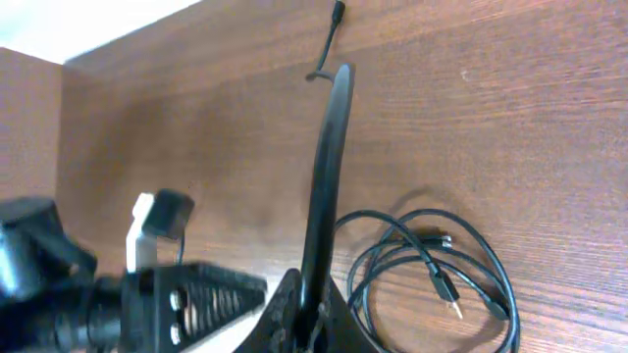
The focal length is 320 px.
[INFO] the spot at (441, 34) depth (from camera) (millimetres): 321
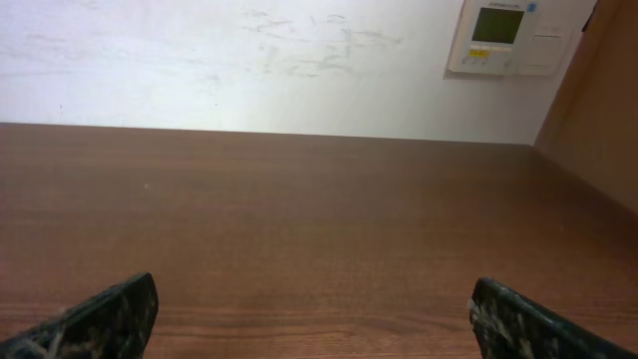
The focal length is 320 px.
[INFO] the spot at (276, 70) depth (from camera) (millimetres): 564
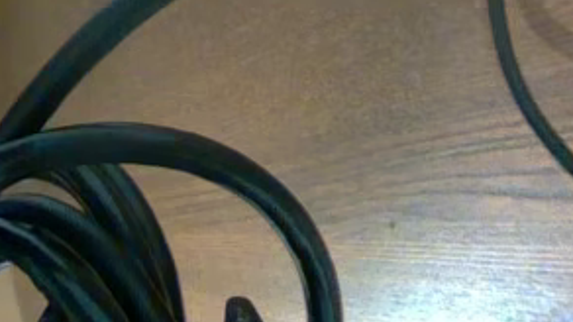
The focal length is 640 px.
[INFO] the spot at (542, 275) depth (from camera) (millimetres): 272
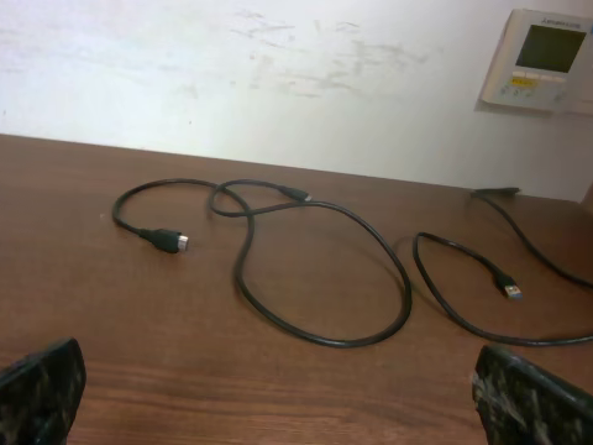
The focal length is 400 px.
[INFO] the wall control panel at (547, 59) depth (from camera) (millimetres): 554
